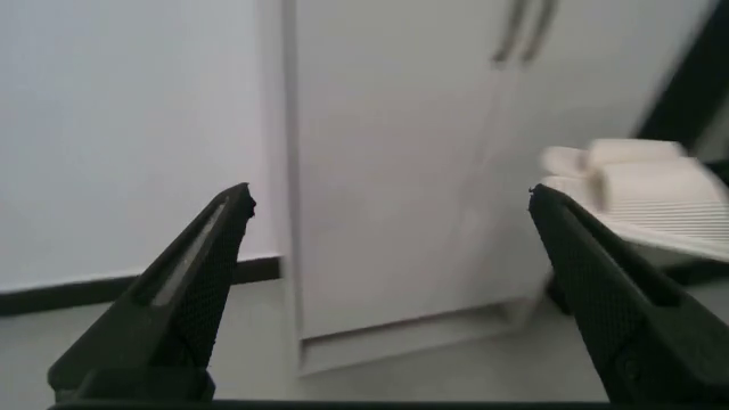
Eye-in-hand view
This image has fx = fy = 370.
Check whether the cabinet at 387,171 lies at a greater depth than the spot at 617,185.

Yes.

